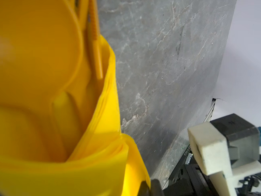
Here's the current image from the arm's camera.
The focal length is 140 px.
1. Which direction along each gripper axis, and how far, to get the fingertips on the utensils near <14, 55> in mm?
left 49, up 82, back 7
